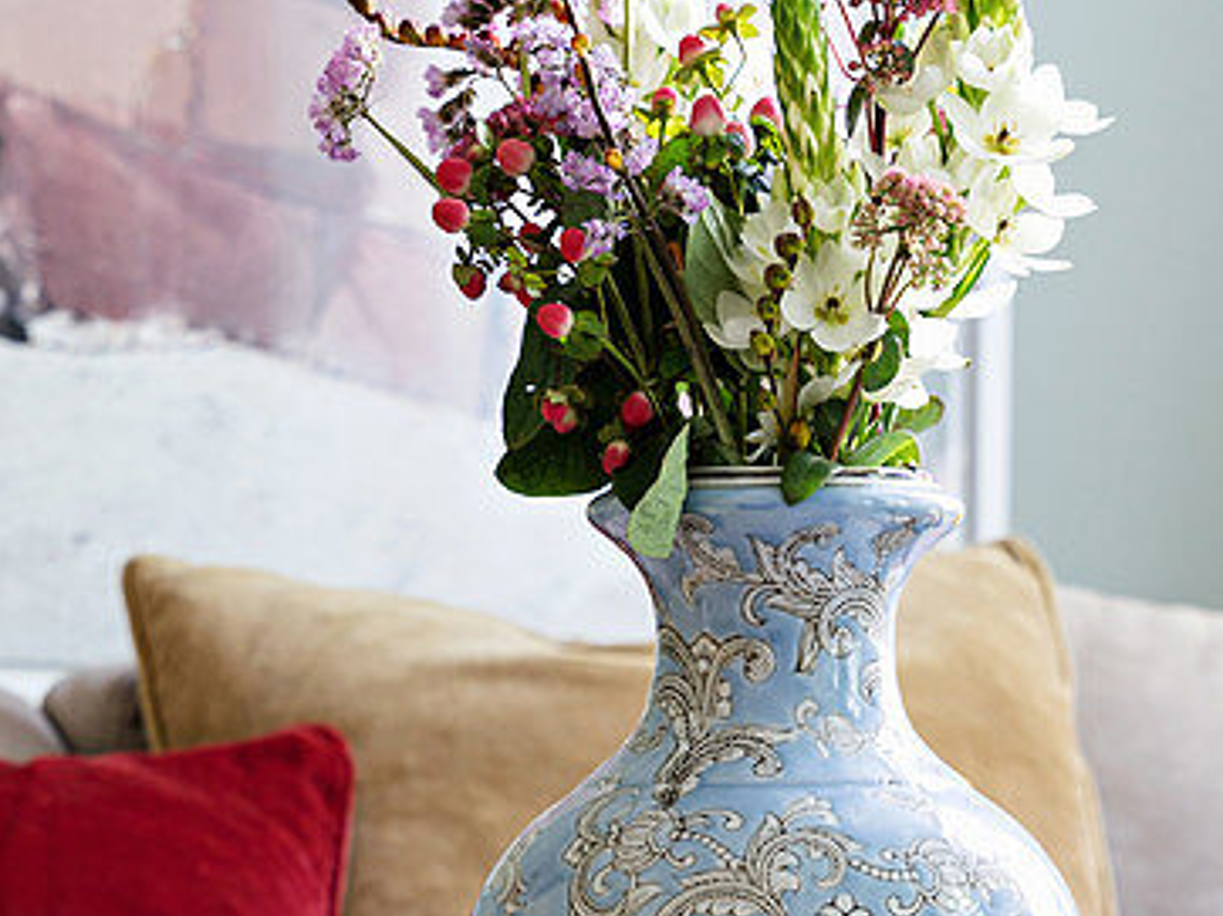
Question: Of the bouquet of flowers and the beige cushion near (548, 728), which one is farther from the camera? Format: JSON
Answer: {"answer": "beige cushion"}

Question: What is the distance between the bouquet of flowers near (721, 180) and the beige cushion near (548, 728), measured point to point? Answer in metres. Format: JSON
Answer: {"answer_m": 0.91}

